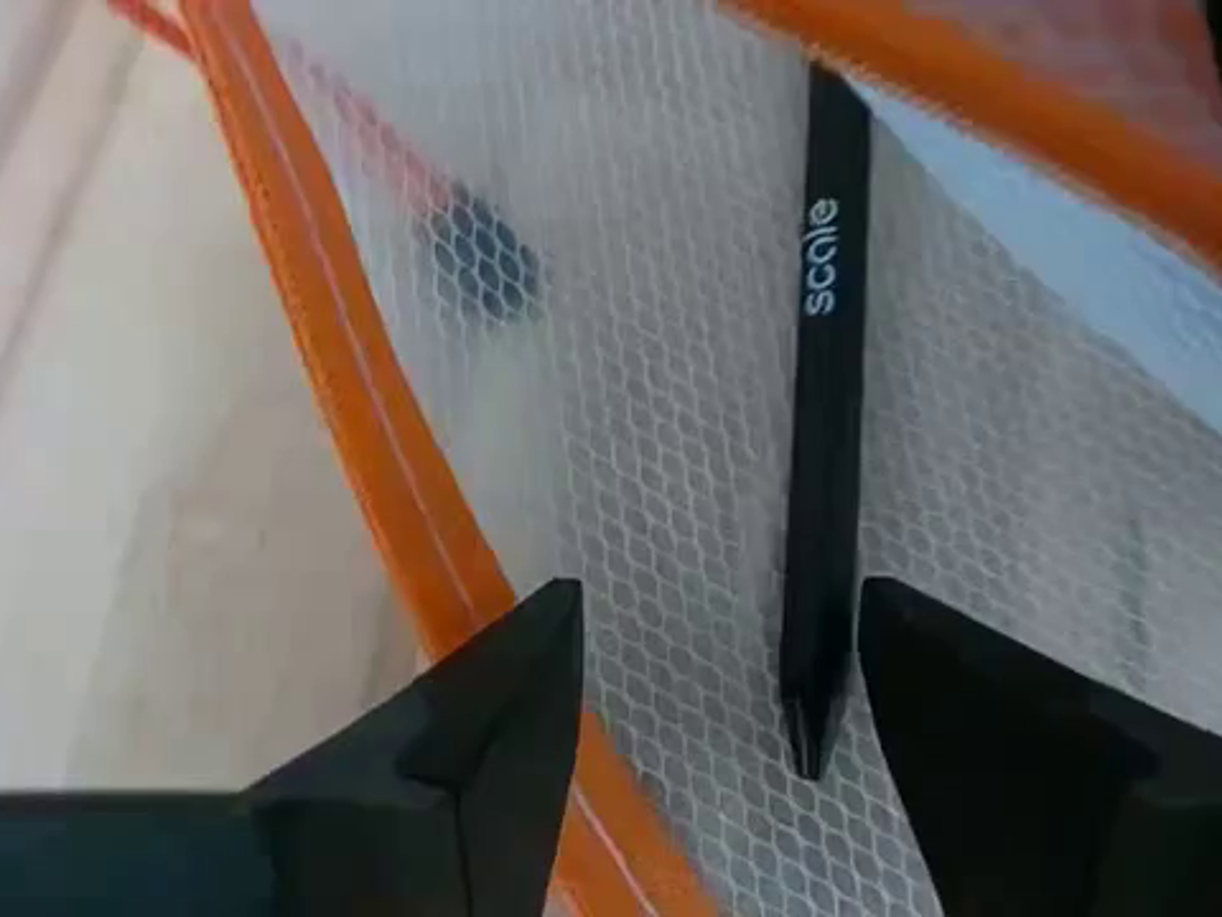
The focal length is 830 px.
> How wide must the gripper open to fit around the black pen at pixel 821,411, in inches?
That'd be about 0.4 inches.
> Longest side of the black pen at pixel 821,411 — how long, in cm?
It comes to about 10.7 centimeters.
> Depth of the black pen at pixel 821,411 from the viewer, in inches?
Depth: 4.8 inches.
